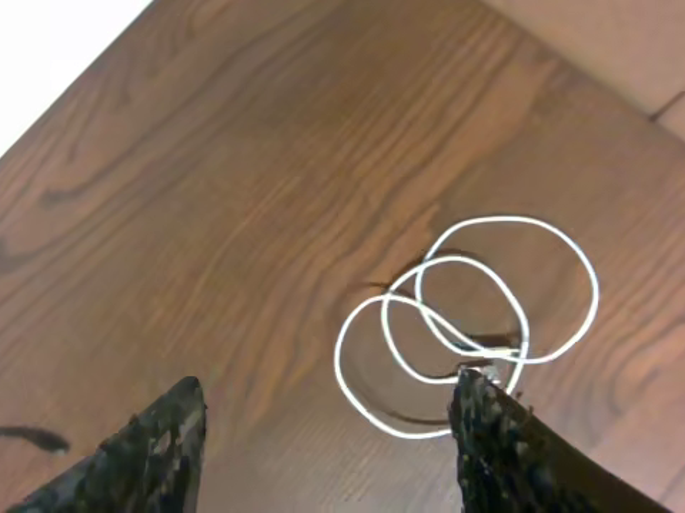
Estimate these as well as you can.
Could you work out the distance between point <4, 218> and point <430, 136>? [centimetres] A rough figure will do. Straight line: 40cm.
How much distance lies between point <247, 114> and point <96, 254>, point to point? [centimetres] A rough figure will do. Close to 19cm.
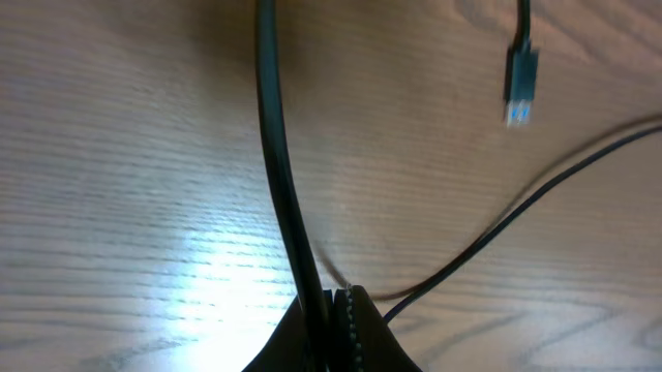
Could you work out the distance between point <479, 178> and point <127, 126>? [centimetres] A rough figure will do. Straight line: 19cm.
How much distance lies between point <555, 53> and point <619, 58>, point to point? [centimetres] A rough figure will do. Close to 5cm.
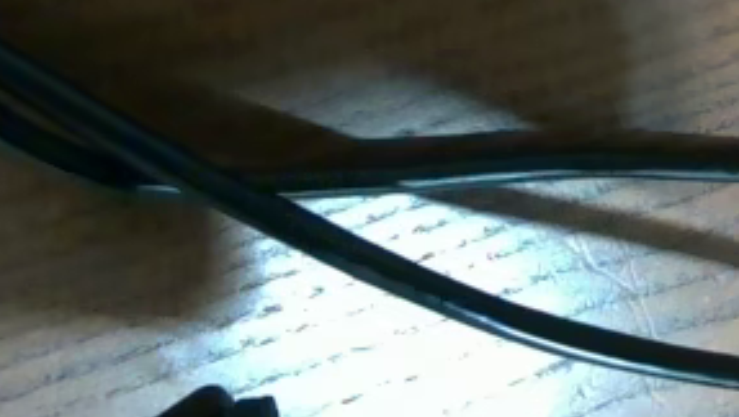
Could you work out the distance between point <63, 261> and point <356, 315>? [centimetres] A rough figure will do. Straight line: 4cm.
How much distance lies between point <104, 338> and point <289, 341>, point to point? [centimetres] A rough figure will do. Close to 2cm.
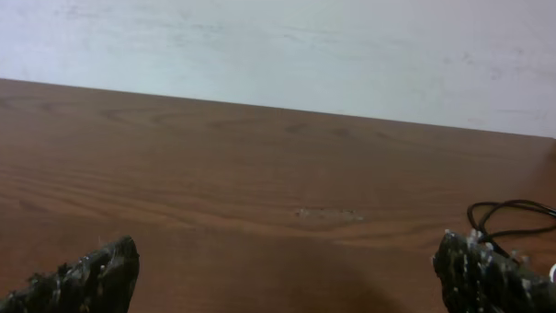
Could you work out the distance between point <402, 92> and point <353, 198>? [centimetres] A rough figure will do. Straight line: 31cm.
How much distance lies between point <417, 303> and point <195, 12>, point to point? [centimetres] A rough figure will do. Close to 56cm.
